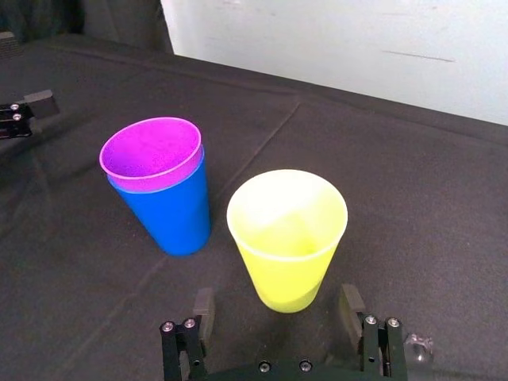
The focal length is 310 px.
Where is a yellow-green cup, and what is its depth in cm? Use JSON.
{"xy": [286, 213], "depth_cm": 20.8}
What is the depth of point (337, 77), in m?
0.687
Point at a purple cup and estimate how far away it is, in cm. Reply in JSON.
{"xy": [155, 152], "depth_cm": 23.0}
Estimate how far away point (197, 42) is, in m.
0.847
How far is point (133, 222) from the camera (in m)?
0.276
